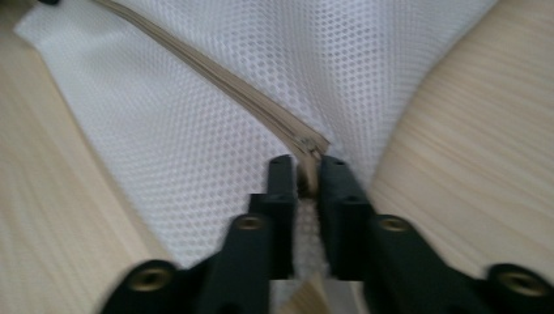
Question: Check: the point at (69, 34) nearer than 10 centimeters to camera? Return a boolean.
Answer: false

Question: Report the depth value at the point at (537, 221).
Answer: 0.135 meters from the camera.

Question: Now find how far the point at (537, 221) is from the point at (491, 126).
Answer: Around 0.058 meters, point to point.

